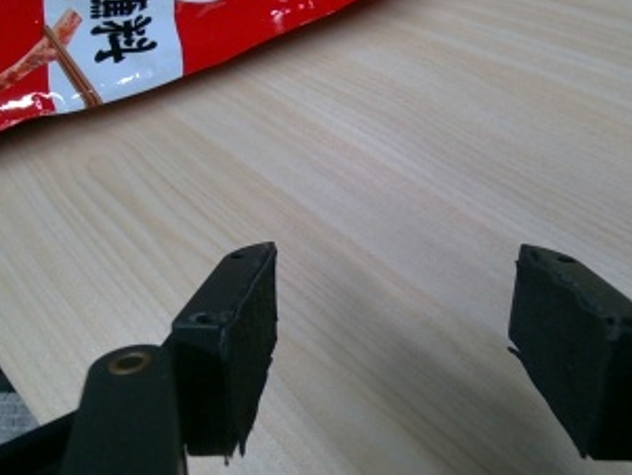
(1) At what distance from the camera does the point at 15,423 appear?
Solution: 22.5 cm
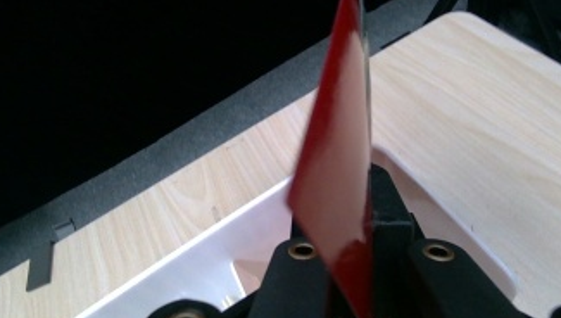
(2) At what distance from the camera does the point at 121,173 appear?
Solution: 130.6 cm
